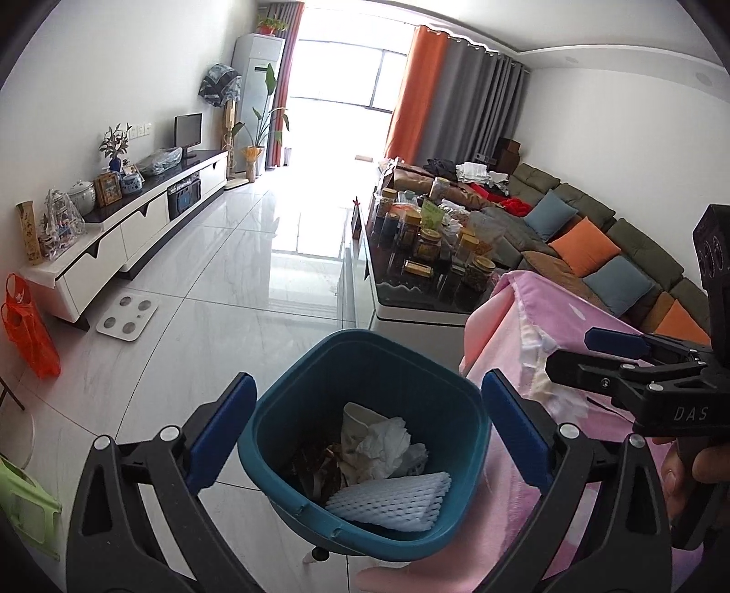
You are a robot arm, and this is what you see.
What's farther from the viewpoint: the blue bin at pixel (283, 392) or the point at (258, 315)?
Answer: point at (258, 315)
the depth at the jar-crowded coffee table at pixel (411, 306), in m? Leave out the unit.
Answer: 0.80
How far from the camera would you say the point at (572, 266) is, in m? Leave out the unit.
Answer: 1.55
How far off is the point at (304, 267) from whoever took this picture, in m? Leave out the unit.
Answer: 1.61
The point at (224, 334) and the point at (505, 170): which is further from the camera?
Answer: point at (505, 170)
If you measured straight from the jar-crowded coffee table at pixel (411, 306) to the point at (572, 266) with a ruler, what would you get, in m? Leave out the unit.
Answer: 1.49
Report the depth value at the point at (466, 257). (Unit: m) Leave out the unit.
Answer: 0.99
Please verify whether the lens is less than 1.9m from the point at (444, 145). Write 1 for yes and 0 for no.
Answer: 0
